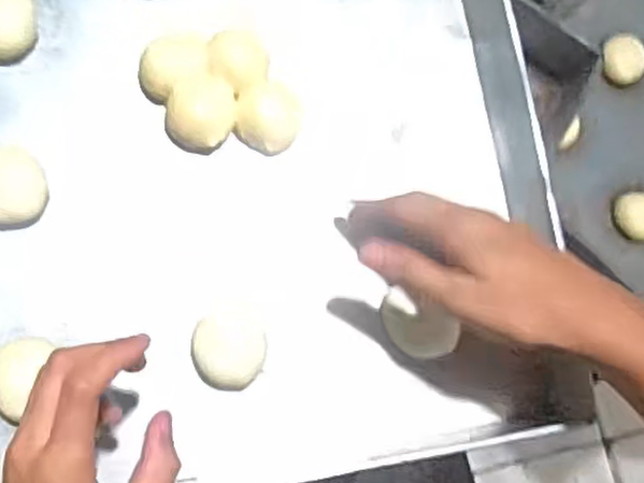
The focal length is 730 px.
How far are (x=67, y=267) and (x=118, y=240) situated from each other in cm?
4.4

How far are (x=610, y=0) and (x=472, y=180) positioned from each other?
0.48 metres

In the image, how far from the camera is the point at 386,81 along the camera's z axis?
0.59 meters

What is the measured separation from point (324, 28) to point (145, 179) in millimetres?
188

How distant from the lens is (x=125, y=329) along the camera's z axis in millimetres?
534

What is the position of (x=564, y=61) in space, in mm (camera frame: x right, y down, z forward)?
(190, -143, 610)

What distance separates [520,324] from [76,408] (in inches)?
9.86

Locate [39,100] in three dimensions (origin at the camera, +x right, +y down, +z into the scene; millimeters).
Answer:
(-219, -108, 541)

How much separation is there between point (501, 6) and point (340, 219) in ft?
0.64

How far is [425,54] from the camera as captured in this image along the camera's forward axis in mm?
598

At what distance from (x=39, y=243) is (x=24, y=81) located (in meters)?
0.13

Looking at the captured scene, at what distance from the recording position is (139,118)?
0.56 metres

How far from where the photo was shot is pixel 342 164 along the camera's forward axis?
23.06 inches

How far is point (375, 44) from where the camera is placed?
598 mm

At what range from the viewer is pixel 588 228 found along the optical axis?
2.914 ft

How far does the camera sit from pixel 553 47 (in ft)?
1.99

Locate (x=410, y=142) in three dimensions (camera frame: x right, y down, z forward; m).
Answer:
(0.067, -0.078, 0.591)

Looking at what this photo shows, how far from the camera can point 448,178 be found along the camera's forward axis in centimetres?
58.5
